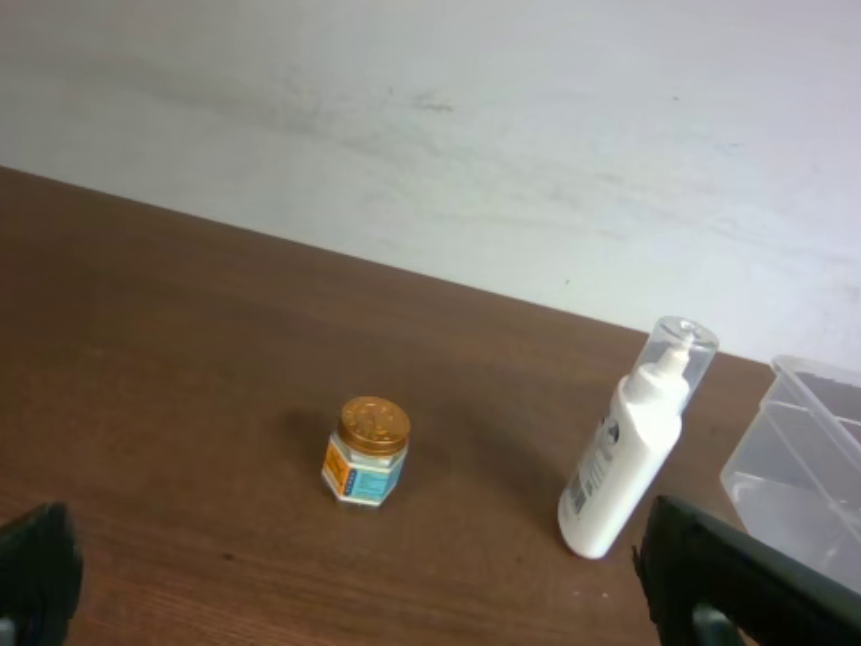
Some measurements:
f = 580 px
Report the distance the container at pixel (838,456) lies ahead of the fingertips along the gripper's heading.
About 17.3 cm along the axis.
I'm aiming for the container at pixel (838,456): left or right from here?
Looks like right.
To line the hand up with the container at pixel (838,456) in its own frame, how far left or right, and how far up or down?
It's 24.9 cm right and 12.4 cm down.
